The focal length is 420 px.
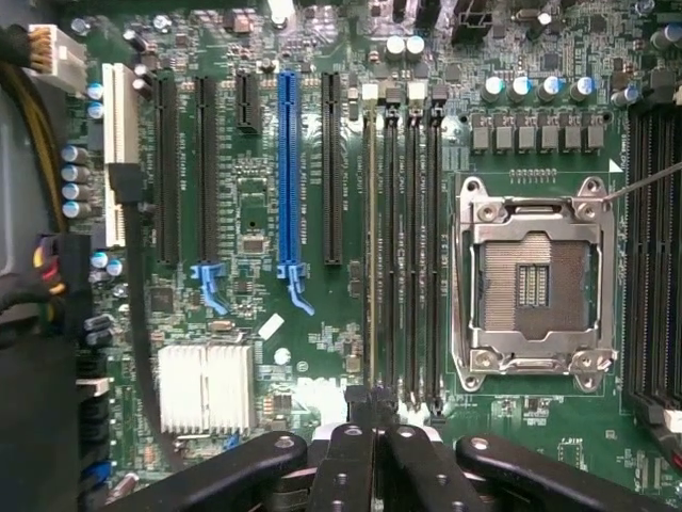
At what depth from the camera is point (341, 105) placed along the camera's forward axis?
0.203 metres

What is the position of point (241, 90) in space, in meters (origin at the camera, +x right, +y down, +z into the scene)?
(-0.047, -0.081, 0.198)

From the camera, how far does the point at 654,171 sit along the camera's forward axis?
0.634 feet

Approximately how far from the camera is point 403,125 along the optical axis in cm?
20.0

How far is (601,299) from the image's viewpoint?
198 mm

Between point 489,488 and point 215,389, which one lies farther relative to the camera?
point 215,389

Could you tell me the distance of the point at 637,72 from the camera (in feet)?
0.640

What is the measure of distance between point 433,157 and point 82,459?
0.223 meters

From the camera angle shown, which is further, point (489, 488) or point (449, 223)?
point (449, 223)

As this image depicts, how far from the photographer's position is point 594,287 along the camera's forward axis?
199 mm

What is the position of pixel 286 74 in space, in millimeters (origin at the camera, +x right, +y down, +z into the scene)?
(-25, -87, 194)

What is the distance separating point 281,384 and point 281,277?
0.057 metres

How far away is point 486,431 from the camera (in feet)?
0.674

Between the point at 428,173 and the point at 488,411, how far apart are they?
0.392 ft

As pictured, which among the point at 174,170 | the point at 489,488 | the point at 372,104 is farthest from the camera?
the point at 174,170

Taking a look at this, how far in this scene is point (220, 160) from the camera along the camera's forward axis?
0.208 meters

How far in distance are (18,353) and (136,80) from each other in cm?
13.0

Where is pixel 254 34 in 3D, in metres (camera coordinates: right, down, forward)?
(-0.042, -0.111, 0.205)

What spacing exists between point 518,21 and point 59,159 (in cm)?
23.2

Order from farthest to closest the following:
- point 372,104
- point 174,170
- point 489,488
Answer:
point 174,170, point 372,104, point 489,488

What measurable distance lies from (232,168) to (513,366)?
0.166 metres

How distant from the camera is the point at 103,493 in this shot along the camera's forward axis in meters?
0.213
